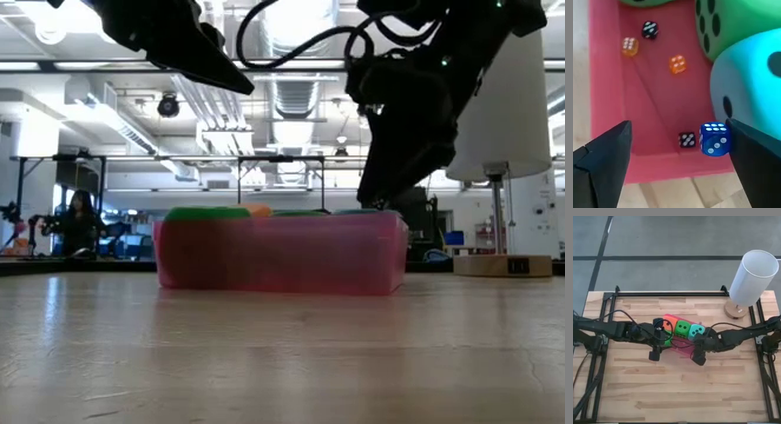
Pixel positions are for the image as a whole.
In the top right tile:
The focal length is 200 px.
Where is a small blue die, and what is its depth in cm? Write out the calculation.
Pixel: (715, 138)
Opposite edges: (715, 122), (715, 156)
Size in the image = 156 - 122 = 34 px
Real size: about 1.7 cm
Distance = focal length * real size / size in the image = 200 * 1.7 / 34 = 10.0 cm
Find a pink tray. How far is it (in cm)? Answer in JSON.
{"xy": [652, 165], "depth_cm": 18.1}
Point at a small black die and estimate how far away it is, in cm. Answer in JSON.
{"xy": [687, 140], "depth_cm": 18.2}
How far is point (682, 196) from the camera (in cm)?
17.7
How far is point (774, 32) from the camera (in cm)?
12.5
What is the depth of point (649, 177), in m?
0.179
